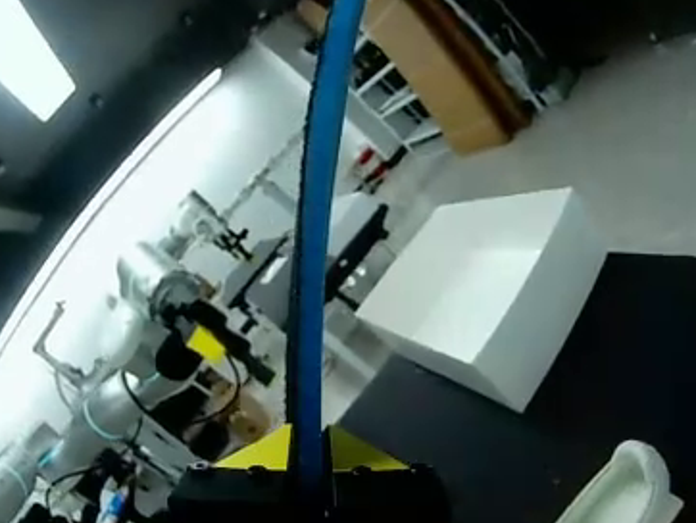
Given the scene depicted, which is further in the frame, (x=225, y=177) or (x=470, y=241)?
(x=225, y=177)

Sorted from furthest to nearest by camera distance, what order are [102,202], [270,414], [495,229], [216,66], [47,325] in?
[216,66] > [102,202] > [270,414] > [47,325] > [495,229]

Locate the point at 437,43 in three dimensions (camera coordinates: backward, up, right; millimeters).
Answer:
(-2916, 1767, 751)

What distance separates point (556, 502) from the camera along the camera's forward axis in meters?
0.37

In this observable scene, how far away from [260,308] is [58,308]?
1.10 meters

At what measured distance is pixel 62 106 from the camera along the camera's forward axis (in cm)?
326.6

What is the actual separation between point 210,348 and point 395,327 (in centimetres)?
35.8

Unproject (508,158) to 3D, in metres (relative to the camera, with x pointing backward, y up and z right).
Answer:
(-2.960, 0.811, 1.266)

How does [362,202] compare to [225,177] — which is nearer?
[362,202]

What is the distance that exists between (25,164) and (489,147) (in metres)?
4.69

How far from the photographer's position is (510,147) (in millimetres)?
3088

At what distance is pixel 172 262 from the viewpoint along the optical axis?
588 mm

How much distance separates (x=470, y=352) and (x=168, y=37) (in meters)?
5.20

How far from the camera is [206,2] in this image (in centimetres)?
412.4

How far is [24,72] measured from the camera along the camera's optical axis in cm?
132.6

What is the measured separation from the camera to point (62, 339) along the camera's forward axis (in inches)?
154.39

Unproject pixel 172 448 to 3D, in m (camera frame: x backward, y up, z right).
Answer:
(-1.938, -1.040, -0.965)

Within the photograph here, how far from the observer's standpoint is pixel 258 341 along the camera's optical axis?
3.93 metres

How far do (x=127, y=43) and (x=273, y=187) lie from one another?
2.36 m

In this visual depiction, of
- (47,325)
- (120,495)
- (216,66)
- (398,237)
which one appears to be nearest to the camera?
(120,495)

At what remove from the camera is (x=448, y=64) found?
3004 millimetres

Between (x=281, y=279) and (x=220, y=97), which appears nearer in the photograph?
(x=281, y=279)

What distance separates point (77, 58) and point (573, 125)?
4308 millimetres
